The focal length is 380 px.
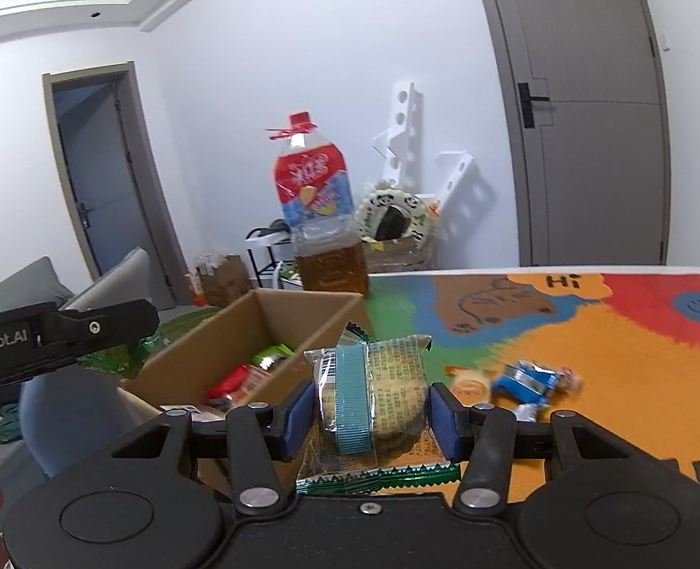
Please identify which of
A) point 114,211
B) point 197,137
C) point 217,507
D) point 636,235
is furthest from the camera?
point 114,211

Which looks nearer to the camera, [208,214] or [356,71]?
[356,71]

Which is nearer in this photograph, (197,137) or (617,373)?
(617,373)

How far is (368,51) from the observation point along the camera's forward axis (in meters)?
1.717

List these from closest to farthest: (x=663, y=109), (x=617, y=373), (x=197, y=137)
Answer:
(x=617, y=373), (x=663, y=109), (x=197, y=137)

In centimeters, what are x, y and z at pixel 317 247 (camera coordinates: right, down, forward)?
(-4.8, -5.4, 54.6)

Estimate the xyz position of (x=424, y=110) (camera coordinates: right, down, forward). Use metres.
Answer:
(0.368, -0.896, 1.756)

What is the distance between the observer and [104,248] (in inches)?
106.60

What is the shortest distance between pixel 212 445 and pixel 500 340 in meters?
0.376

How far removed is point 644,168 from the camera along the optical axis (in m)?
1.377

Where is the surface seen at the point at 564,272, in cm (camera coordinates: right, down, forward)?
(32.7, -2.1, 51.1)

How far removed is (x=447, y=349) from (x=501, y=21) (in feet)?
5.812

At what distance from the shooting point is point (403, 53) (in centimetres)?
165.7

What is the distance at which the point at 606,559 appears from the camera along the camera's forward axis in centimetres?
3.3

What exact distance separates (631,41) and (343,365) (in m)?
2.055

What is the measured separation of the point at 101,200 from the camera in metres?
2.560

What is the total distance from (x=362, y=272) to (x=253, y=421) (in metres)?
0.490

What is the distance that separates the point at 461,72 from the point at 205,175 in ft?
6.090

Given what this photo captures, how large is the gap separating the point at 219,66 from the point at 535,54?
6.229 ft

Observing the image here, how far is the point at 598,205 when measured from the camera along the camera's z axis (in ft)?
5.161

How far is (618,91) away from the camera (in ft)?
4.213

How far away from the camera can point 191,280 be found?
2719mm

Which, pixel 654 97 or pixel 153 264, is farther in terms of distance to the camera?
pixel 153 264
